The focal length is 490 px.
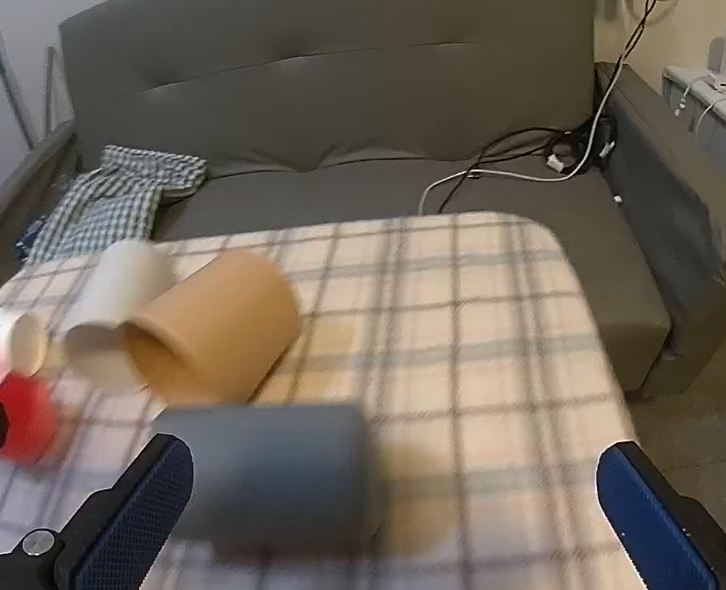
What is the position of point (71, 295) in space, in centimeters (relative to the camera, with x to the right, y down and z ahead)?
(-28.5, 0.0, 41.1)

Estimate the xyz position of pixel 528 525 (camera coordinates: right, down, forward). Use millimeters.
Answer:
(81, 115, 212)

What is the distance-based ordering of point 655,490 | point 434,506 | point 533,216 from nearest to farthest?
point 655,490, point 434,506, point 533,216

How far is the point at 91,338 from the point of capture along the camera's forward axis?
0.958 ft

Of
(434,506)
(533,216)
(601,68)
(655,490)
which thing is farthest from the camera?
(601,68)

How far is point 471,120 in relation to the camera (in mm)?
871

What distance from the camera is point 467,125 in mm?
877

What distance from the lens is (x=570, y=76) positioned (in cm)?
79.5

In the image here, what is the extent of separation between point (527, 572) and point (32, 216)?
111.7 cm

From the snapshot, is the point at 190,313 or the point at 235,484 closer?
the point at 235,484

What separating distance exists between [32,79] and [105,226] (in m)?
0.642

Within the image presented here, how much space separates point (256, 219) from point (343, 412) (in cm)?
68.0

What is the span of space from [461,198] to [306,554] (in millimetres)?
674

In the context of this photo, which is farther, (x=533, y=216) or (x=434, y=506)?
(x=533, y=216)

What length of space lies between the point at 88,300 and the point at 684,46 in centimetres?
119.9

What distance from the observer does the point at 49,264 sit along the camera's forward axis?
46.2 centimetres

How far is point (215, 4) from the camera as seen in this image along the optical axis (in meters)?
0.803

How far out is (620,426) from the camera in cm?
24.4

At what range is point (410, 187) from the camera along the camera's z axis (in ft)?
2.766

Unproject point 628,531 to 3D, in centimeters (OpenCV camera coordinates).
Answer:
(5.4, 5.0, 8.1)

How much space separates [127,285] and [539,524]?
0.287 metres

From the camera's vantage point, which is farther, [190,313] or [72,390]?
[72,390]

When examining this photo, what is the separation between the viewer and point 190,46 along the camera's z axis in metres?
0.853
